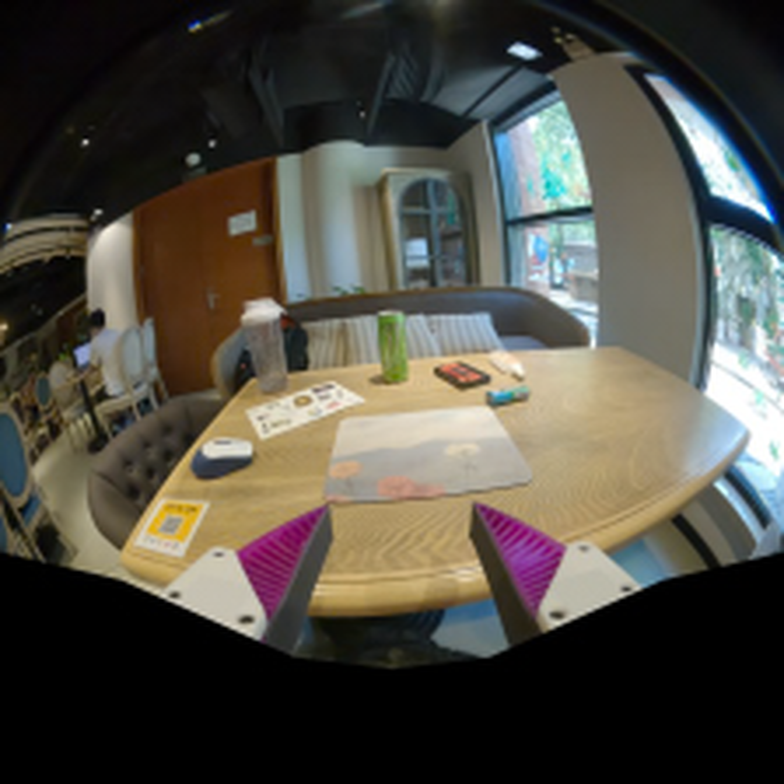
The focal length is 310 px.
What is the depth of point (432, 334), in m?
1.506
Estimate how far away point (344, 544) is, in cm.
27.8
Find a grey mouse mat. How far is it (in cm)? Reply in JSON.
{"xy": [428, 449], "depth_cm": 42.0}
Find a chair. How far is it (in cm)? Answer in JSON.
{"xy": [148, 446], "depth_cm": 66.6}
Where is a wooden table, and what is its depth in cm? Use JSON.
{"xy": [596, 456], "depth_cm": 34.7}
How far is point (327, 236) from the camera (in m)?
2.661
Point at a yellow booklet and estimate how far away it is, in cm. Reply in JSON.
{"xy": [166, 530], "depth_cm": 27.8}
